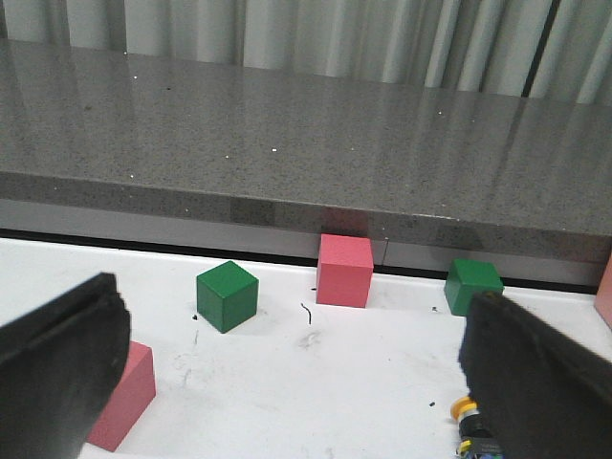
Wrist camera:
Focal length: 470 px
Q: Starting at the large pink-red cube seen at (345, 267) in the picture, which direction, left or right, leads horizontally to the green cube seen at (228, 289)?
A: left
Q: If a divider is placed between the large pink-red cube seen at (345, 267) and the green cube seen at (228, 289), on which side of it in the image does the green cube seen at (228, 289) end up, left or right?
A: left
